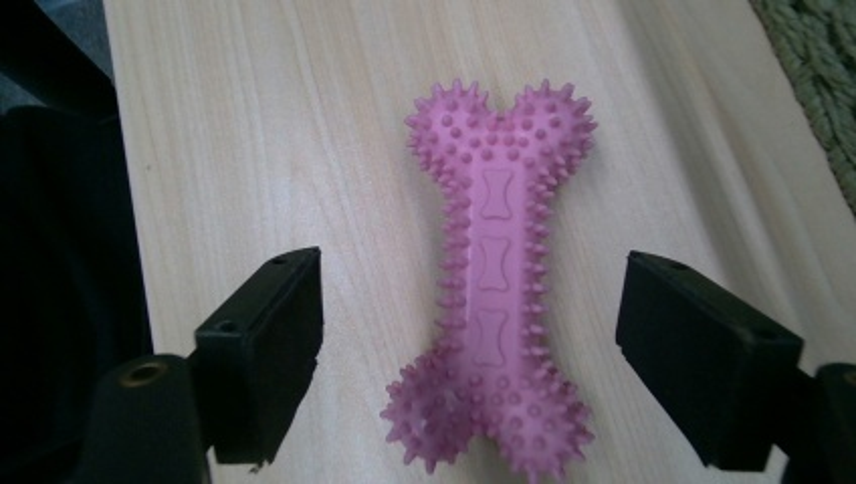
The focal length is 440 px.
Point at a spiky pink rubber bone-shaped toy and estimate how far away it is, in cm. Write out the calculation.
Location: (483, 388)
Opposite edges: (486, 434), (490, 111)
Size in pixels = sqrt((490 - 486)^2 + (434 - 111)^2) = 323 px
Real size ≈ 9.4 cm
Depth = focal length * real size / size in pixels = 440 * 9.4 / 323 = 12.8 cm
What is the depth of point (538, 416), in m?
0.117
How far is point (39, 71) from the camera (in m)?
0.371
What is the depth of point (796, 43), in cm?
14.2
